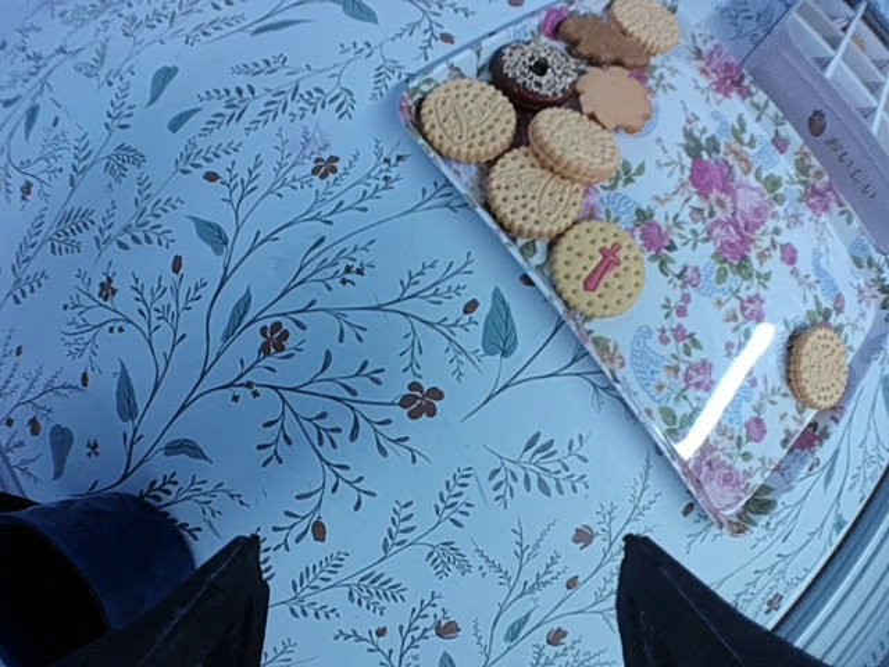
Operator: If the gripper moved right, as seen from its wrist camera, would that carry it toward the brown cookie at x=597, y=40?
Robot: Yes.
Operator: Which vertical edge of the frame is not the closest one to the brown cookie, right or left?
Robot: Left.
